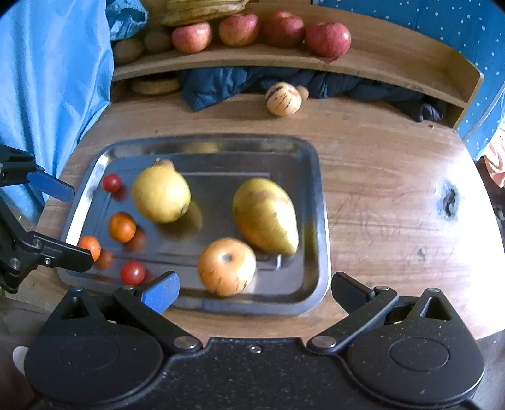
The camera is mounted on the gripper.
### How far into the scene is the curved wooden shelf at pixel (379, 60), counting from the camera? Reply in plain English.
The curved wooden shelf at pixel (379, 60) has a depth from the camera of 29.0 centimetres.

### Ignore everything else; how wide is the pear at pixel (265, 216)? Reply in plain English.
Width-wise, the pear at pixel (265, 216) comes in at 5.3 centimetres.

### what is distance of the steel tray at pixel (319, 177) to the camera
Reply in plain English.
The camera is separated from the steel tray at pixel (319, 177) by 24.6 centimetres.

### Grasp planning: width of the orange apple at pixel (226, 266)? Reply in plain English.
For the orange apple at pixel (226, 266), the width is 4.6 centimetres.

### Which is closer to the camera if you compare the orange apple at pixel (226, 266) and the dark blue cloth at pixel (221, 84)? Reply in plain English.
Weighing the orange apple at pixel (226, 266) against the dark blue cloth at pixel (221, 84) for camera distance, the nearer is the orange apple.

